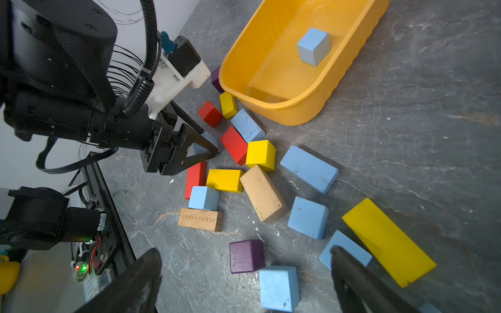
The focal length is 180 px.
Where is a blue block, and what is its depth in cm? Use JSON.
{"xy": [312, 170], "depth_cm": 19.8}
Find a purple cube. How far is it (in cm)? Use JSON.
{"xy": [246, 251], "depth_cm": 18.8}
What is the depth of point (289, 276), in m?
0.16
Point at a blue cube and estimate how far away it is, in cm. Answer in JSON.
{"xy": [308, 213], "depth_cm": 17.1}
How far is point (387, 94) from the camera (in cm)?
20.1
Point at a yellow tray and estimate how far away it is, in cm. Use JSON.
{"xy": [284, 88], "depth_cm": 27.4}
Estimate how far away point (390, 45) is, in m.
0.22
